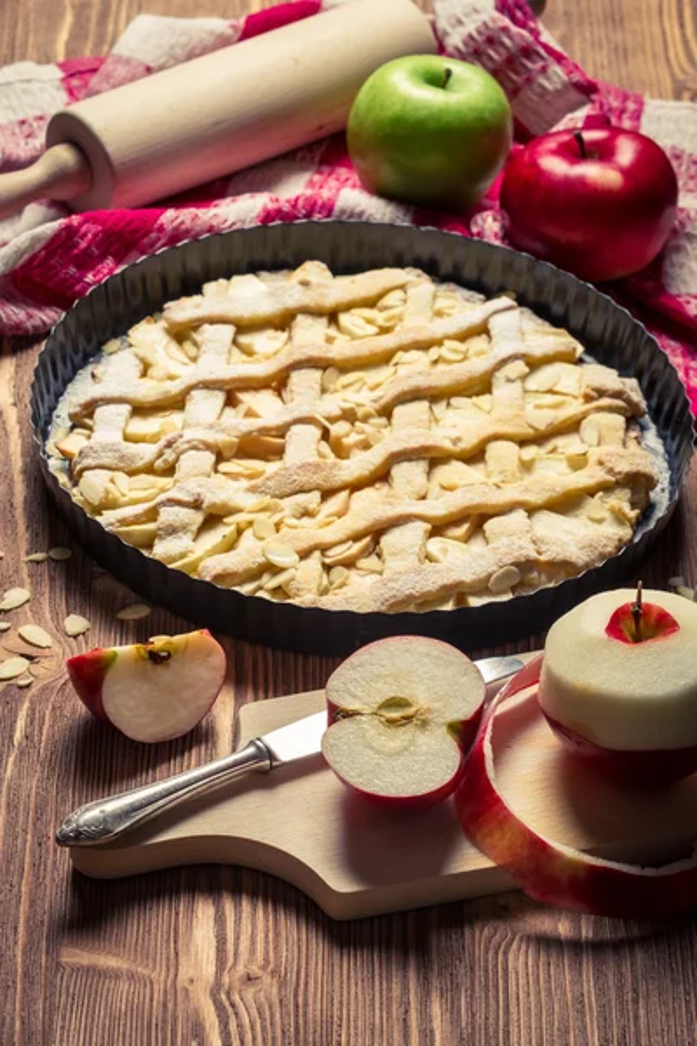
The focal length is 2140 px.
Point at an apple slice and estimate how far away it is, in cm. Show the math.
Pixel: (403, 719)
Endpoints: (372, 797), (434, 640)
Span in the image = √((434 − 372)² + (797 − 640)²) = 169 px
Actual span ≈ 6.3 cm
Depth = focal length × actual span / span in the image = 2140 × 6.3 / 169 = 79.8 cm
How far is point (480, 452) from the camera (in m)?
0.95
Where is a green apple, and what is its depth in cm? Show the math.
Pixel: (429, 131)
Endpoints: (347, 131), (511, 131)
Span in the image = 511 − 347 = 164 px
Actual span ≈ 8.3 cm
Depth = focal length × actual span / span in the image = 2140 × 8.3 / 164 = 108.3 cm
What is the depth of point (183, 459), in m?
0.93
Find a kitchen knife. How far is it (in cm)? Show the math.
Pixel: (223, 769)
Endpoints: (56, 835), (527, 654)
Span in the image = √((527 − 56)² + (835 − 654)²) = 505 px
Actual span ≈ 18.7 cm
Depth = focal length × actual span / span in the image = 2140 × 18.7 / 505 = 79.2 cm
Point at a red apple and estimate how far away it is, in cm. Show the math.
Pixel: (591, 201)
Endpoints: (500, 194), (675, 206)
Span in the image = √((675 − 500)² + (206 − 194)²) = 175 px
Actual span ≈ 8.6 cm
Depth = focal length × actual span / span in the image = 2140 × 8.6 / 175 = 105.2 cm
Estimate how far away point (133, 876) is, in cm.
80.0
